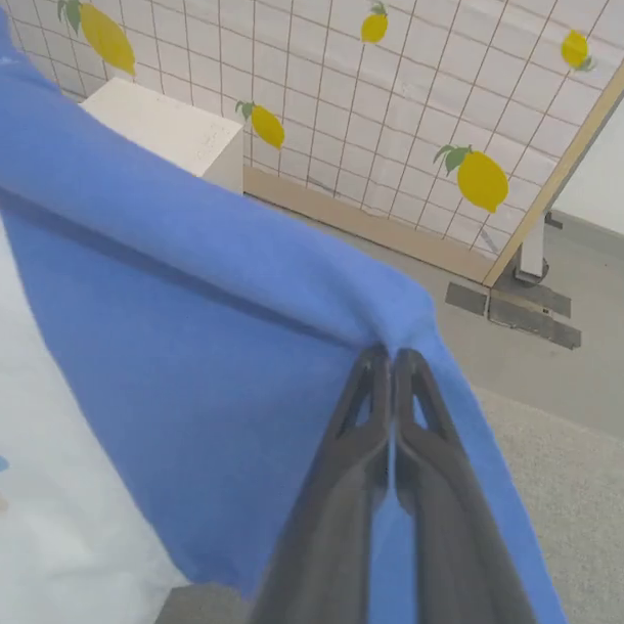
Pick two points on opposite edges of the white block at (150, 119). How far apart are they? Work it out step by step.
Real span ~ 24.1 cm
Opposite edges: (92, 94), (243, 160)
Apparent span = sqrt((243 - 92)**2 + (160 - 94)**2) = 165 px
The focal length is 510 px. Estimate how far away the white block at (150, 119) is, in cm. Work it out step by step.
Distance = focal length * real span / apparent span = 510 * 24.1 / 165 = 74.5 cm
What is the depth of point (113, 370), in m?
0.132
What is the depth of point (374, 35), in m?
0.620
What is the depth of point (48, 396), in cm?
13.4
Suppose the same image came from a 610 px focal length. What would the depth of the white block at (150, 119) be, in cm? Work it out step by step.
Distance = focal length * real span / apparent span = 610 * 24.1 / 165 = 89.1 cm
